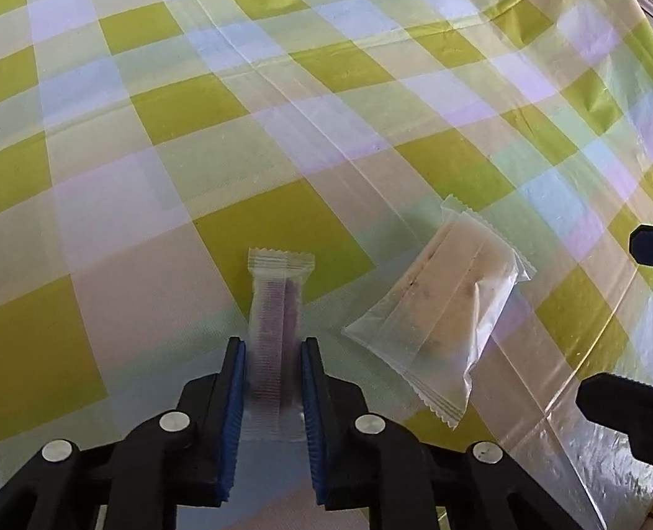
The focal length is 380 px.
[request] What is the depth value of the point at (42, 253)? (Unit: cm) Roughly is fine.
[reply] 13 centimetres
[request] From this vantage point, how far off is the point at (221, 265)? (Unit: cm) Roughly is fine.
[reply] 15 centimetres
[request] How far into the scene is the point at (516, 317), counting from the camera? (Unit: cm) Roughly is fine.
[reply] 16 centimetres
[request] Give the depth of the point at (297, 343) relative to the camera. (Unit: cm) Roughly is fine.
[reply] 13 centimetres
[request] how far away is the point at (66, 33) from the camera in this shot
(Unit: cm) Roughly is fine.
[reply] 21 centimetres
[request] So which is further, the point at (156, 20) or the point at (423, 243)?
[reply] The point at (156, 20)
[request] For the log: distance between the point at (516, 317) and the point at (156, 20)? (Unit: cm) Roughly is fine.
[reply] 31 centimetres
